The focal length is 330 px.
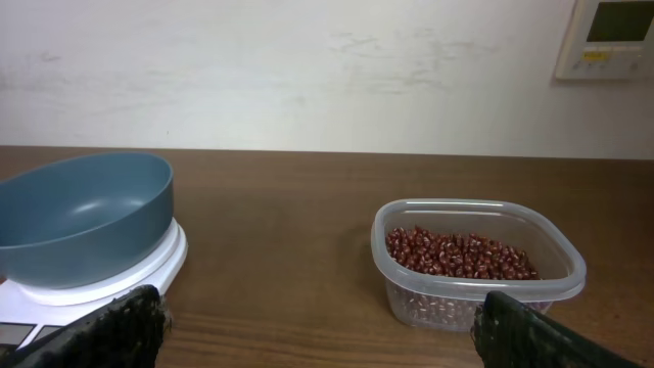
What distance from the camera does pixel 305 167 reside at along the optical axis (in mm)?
579

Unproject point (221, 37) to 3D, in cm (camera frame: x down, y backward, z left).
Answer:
(-24.6, -55.7, 17.3)

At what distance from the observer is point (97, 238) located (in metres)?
0.256

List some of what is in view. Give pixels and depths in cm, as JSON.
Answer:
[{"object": "wall thermostat", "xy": [611, 37], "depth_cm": 49.8}]

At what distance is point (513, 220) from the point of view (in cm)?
32.1

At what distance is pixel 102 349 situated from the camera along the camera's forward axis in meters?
0.070

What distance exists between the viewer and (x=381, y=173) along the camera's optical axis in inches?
21.89

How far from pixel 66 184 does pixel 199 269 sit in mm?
174

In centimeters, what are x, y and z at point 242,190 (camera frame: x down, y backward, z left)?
(1.1, -50.8, 12.4)

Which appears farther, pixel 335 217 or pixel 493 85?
pixel 493 85

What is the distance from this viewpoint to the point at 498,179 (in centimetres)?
53.3

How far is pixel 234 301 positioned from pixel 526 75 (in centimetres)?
55.9

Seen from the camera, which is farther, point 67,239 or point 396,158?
point 396,158

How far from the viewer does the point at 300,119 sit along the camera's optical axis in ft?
2.008

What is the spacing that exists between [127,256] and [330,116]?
41.2 centimetres

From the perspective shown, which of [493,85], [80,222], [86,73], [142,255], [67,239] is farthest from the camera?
[86,73]

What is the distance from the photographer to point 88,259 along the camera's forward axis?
26.2 centimetres

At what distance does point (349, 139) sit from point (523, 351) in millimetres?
561
